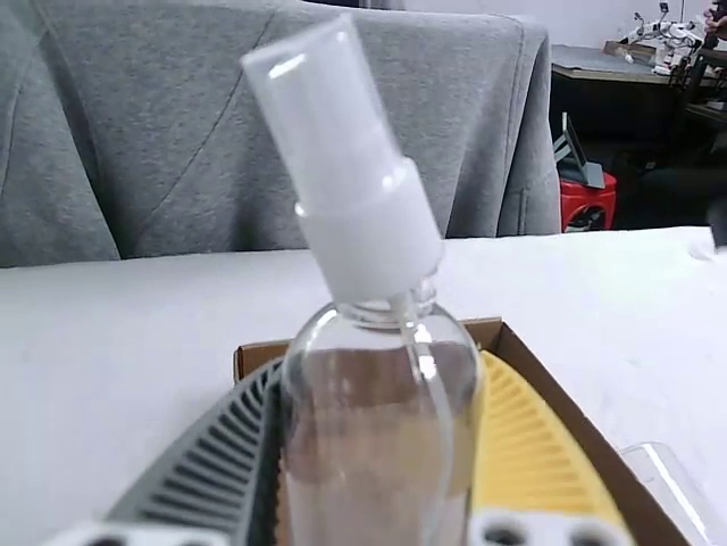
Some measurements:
[INFO] range to the surface at (615, 25): 82 inches.
[INFO] the surface at (127, 198) camera range: 16 inches.
[INFO] real distance the surface at (61, 365) to the surface at (174, 131): 7 inches.
[INFO] closer to viewer the surface at (387, 162) vs the surface at (275, 377): The surface at (387, 162).
